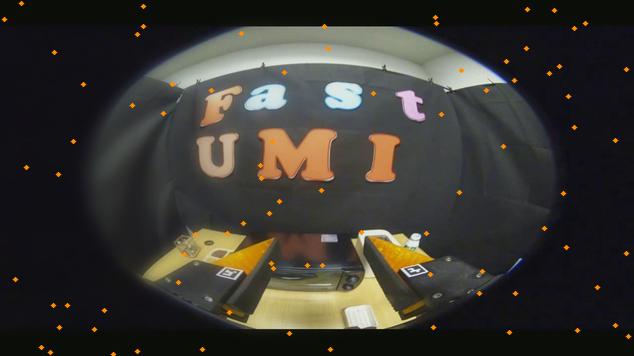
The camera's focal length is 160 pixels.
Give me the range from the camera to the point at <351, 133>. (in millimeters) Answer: About 676mm.
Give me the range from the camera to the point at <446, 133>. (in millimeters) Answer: About 670mm.
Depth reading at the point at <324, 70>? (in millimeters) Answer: About 601mm.
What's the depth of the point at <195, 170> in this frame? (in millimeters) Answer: About 721mm.
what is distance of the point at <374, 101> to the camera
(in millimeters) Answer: About 639mm.
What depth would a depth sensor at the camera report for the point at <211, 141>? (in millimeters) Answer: About 679mm.
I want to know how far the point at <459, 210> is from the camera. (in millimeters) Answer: About 695mm.
